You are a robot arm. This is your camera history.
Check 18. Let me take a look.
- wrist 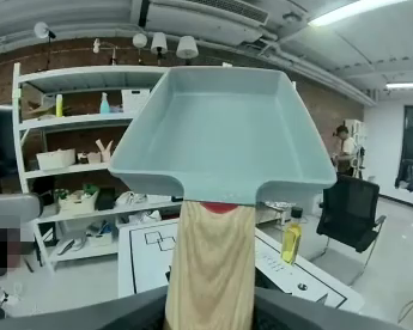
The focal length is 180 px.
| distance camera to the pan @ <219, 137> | 0.2m |
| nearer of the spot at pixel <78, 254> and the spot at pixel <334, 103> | the spot at pixel <78, 254> |
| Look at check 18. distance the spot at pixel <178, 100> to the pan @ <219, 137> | 0.1m |
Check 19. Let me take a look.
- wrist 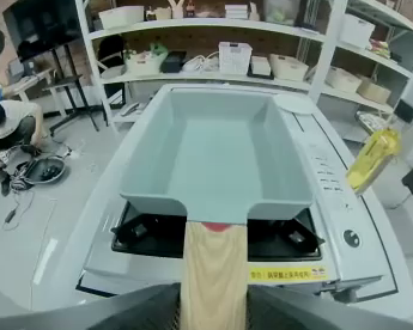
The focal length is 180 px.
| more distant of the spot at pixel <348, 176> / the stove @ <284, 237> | the spot at pixel <348, 176> |
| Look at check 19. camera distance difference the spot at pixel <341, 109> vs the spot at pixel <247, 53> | 0.8m |
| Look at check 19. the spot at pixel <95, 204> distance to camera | 0.3m |
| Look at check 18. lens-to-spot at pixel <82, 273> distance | 1.4m |
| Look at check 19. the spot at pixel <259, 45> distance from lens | 1.9m |
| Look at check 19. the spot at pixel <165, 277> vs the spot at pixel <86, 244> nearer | the spot at pixel <165, 277> |
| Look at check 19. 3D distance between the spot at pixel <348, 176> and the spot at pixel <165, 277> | 0.4m |
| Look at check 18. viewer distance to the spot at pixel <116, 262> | 1.6m |
